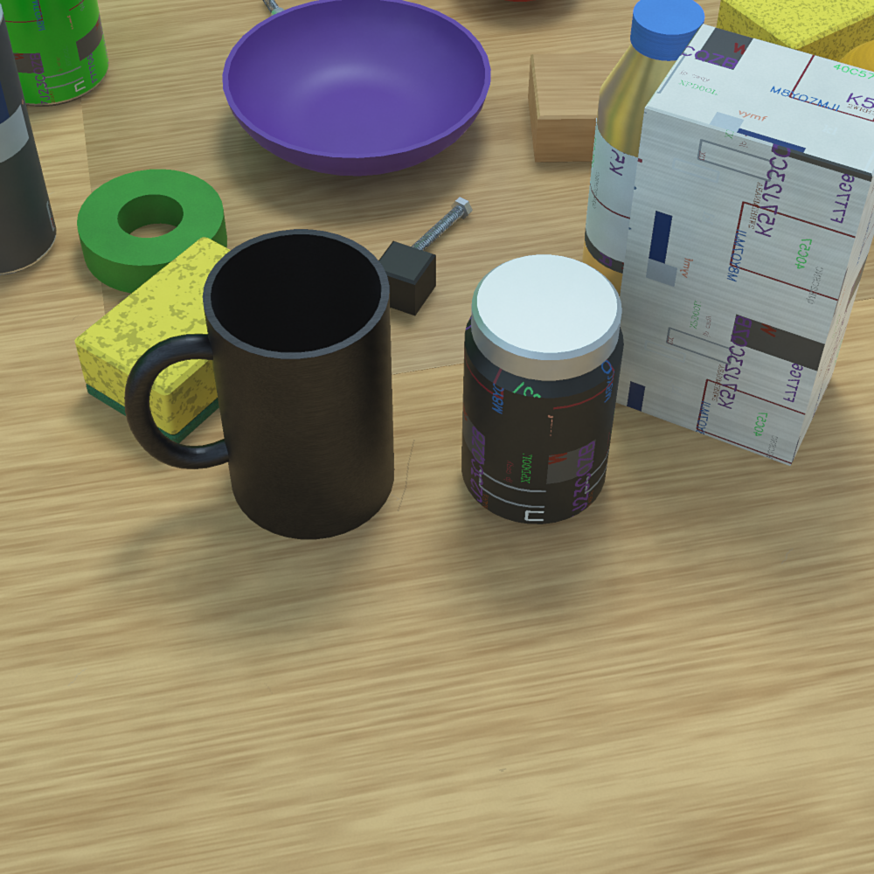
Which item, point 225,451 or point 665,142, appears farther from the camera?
point 225,451

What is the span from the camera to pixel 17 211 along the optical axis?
71.0 centimetres

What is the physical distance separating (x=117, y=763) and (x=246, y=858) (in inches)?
2.50

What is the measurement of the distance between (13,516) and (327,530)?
134 millimetres

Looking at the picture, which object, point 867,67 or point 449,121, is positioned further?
point 449,121

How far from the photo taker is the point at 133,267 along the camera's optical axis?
2.347 ft

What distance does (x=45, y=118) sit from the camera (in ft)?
2.683

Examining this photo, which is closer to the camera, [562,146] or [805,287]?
[805,287]

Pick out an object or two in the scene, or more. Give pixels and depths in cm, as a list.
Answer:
- jar (540, 388): 57.2 cm
- bowl (357, 85): 83.1 cm

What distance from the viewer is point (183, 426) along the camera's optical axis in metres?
0.663

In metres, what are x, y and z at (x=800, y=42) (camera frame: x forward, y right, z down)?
(0.807, 0.193, -0.210)

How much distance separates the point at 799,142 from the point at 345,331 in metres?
0.198

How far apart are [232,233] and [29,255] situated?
99mm

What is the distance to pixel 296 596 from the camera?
61.5cm

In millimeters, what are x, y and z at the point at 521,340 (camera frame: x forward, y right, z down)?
(564, 31, -36)

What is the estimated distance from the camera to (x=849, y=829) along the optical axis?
0.549m

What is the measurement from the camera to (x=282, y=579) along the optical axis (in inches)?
24.43

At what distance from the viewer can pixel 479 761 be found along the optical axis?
567mm
